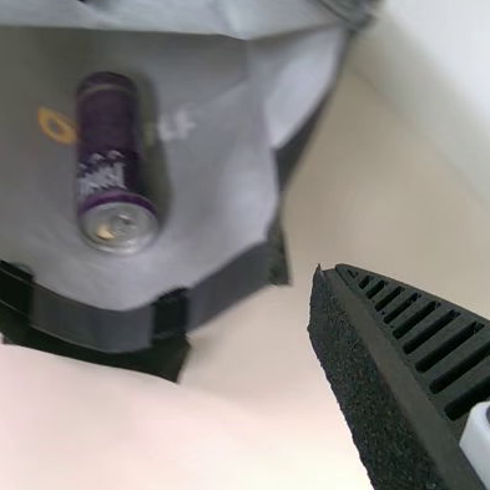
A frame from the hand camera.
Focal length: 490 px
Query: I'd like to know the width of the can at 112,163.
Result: Edge to edge, the can at 112,163 spans 4.7 centimetres.
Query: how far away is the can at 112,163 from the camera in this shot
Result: The can at 112,163 appears at a camera distance of 34.0 centimetres.
